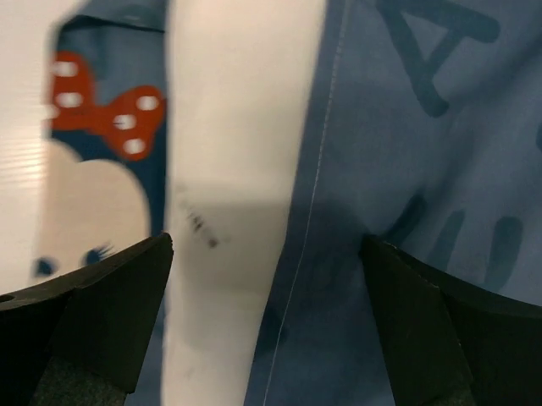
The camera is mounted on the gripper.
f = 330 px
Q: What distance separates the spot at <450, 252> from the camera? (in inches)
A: 6.1 inches
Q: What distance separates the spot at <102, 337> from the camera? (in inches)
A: 3.7 inches
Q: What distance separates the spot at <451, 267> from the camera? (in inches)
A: 6.1 inches
